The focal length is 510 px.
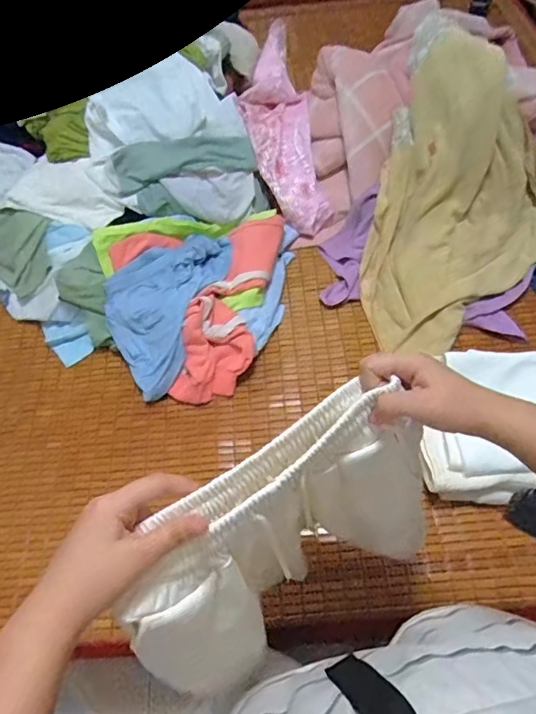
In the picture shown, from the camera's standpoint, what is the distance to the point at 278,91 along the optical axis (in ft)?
3.963

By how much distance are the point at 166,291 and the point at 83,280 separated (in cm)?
17.1

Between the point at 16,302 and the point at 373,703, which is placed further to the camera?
the point at 16,302

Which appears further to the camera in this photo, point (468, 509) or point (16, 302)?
point (16, 302)

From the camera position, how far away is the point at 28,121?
125.3 cm

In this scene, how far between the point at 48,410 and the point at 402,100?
0.981 metres

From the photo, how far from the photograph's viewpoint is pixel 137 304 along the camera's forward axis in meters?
1.014

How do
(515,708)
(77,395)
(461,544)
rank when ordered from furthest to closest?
(77,395) > (461,544) > (515,708)

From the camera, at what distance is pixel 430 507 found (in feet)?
2.734

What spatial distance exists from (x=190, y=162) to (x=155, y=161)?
0.073m

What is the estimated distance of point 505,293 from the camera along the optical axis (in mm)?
1058

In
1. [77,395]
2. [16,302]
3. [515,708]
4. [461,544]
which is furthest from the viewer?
[16,302]

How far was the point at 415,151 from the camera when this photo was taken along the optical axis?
42.65 inches

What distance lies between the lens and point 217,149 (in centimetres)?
113.3

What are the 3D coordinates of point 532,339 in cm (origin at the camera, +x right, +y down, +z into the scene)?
(52.2, -3.4, 100.9)

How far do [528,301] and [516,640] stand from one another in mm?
800

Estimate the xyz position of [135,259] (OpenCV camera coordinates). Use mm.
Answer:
(-274, -201, 1055)

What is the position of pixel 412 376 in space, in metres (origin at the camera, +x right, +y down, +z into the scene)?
(0.116, 0.016, 0.410)

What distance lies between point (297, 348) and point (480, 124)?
60.9cm

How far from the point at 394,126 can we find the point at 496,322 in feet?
1.563

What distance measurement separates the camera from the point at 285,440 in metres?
0.402

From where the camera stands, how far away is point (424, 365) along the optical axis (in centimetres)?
40.8

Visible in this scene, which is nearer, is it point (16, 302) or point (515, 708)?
point (515, 708)
